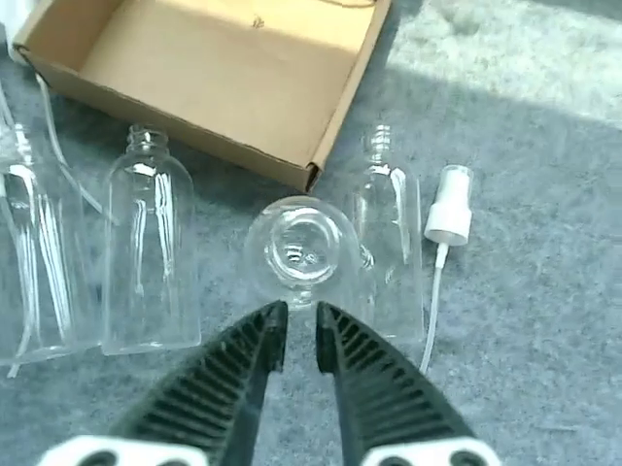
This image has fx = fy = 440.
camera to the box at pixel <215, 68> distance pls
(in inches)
approximately 10.1 in

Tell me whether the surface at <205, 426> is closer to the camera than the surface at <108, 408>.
yes

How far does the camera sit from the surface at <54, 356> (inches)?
approximately 8.3 in

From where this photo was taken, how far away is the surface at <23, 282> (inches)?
approximately 8.5 in

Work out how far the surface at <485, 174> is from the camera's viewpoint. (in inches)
approximately 10.3 in

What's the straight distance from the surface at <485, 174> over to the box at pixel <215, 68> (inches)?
approximately 6.7 in

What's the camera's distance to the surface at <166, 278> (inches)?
approximately 8.9 in

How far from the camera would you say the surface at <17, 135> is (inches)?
approximately 9.2 in

